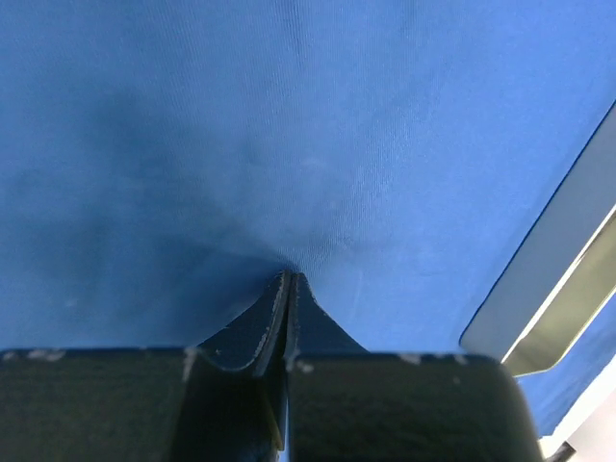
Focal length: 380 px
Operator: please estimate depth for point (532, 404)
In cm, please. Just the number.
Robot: 39.6
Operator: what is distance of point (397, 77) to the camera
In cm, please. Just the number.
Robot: 12.6
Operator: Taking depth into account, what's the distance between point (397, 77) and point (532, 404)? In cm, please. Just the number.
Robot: 41.3
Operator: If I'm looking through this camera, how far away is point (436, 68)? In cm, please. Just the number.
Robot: 13.1
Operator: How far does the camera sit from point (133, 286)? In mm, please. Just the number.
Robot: 121
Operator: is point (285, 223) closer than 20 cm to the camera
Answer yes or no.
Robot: yes
